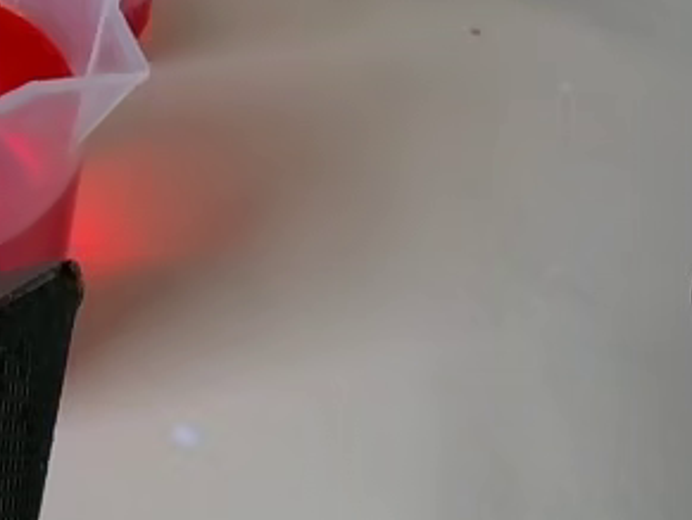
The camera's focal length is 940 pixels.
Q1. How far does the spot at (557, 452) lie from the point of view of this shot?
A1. Somewhere near 25.6 centimetres.

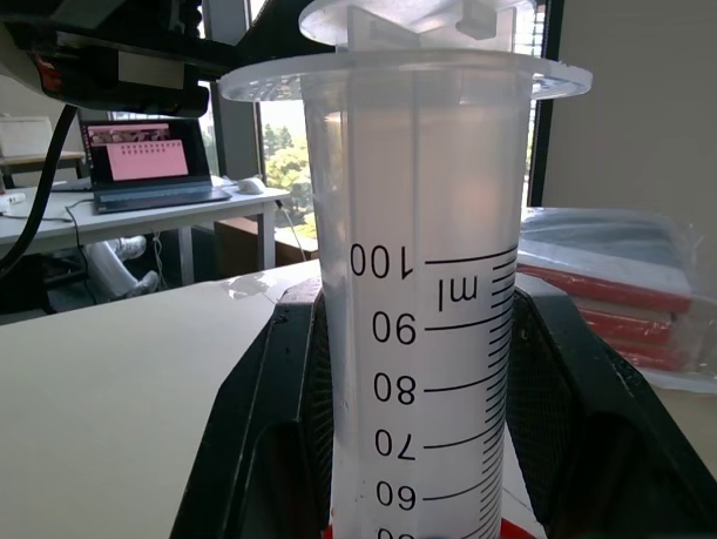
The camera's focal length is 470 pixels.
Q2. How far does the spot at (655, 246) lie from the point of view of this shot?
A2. Somewhere near 44.2 centimetres.

